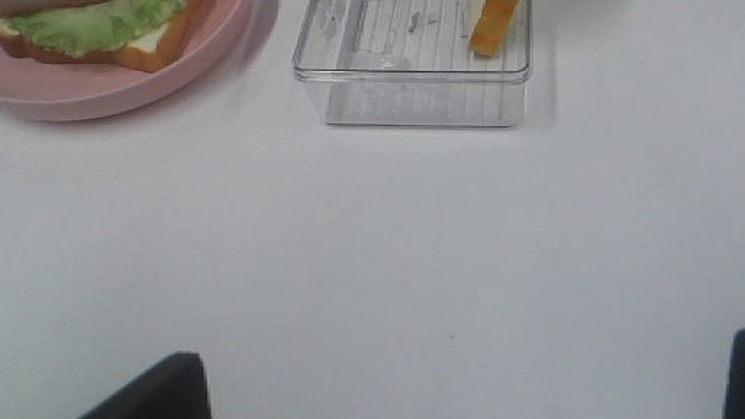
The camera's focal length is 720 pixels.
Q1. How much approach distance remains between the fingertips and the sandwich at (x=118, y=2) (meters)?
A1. 0.372

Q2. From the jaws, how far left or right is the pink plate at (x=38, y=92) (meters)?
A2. left: 0.251

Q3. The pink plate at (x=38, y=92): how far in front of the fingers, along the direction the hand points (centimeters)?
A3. 35.2

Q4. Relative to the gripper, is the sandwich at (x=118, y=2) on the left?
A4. Yes.

